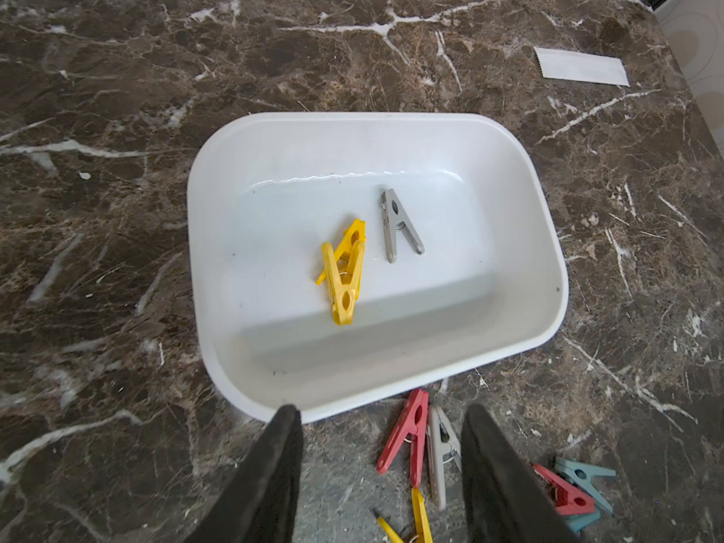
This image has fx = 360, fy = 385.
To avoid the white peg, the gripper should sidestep left.
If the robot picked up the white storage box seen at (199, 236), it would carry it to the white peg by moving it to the right in the frame.
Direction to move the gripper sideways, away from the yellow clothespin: right.
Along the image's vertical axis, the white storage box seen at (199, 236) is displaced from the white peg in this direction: up.
